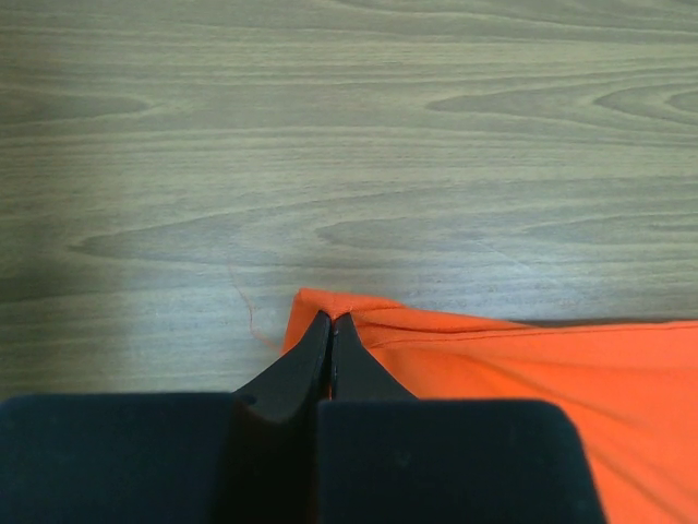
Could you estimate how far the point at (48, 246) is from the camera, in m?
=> ~0.210 m.
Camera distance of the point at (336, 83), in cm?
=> ~23.0 cm.
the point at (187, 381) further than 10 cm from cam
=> Yep.
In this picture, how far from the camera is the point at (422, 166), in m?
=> ~0.232 m.
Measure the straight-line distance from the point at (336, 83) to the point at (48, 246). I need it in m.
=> ~0.169 m.
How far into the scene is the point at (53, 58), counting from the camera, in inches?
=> ~8.5 in.
